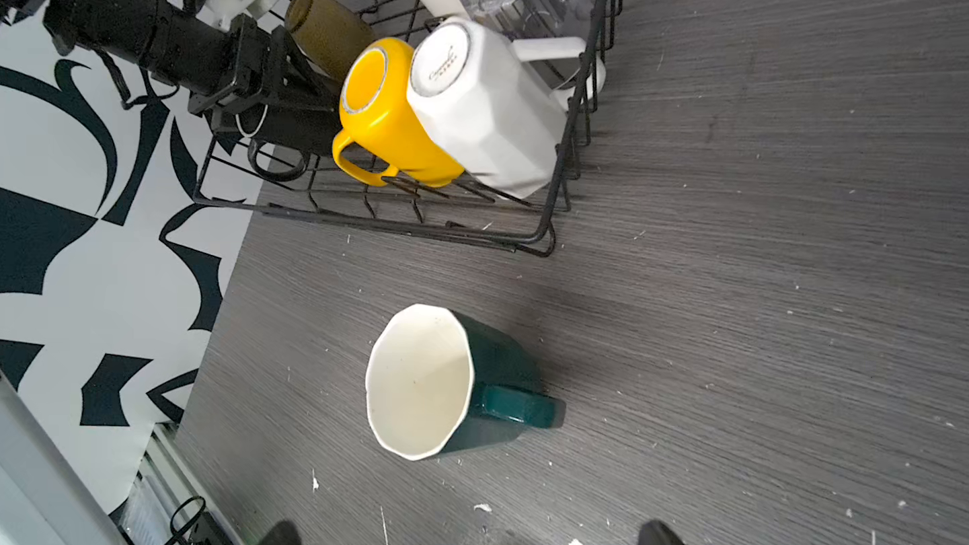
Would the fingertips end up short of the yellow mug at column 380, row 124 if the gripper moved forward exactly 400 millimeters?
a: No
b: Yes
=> a: No
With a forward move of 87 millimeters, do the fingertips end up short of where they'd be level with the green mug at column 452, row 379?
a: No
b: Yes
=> b: Yes
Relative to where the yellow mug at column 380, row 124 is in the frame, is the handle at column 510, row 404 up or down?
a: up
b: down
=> b: down
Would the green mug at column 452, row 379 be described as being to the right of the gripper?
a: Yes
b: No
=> b: No
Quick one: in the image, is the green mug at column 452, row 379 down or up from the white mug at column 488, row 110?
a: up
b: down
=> b: down
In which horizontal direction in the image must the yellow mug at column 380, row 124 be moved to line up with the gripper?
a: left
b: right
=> b: right
